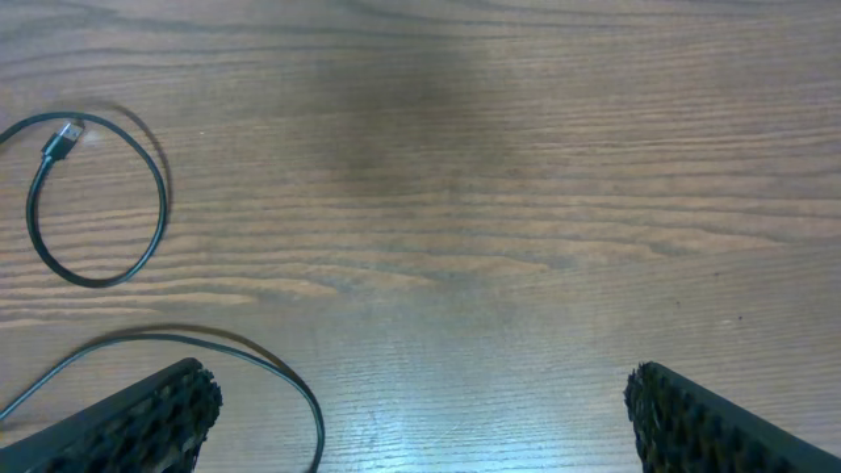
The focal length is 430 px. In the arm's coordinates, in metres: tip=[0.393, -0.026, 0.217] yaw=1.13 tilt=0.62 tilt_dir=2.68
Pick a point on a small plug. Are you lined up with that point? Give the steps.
Small plug: at (59, 145)
Going straight down, the gripper lands at: (416, 332)
Error right in the picture ≈ -0.276 m
Error up in the picture ≈ 0.136 m
Picture right, in the arm's axes = (cos(yaw), sin(yaw)) = (cos(1.13), sin(1.13)) = (0.427, 0.904)
Picture up, in the arm's axes = (-sin(yaw), cos(yaw)) = (-0.904, 0.427)
Move = error right * picture right + error up * picture up = -0.276 * (0.427, 0.904) + 0.136 * (-0.904, 0.427) = (-0.241, -0.191) m
New position = tip + move = (0.393, -0.026) + (-0.241, -0.191) = (0.152, -0.217) m
Distance to move = sqrt((-0.241)^2 + (-0.191)^2) = 0.308 m
Lined up (within 0.02 m)? 0.308 >= 0.02, so no
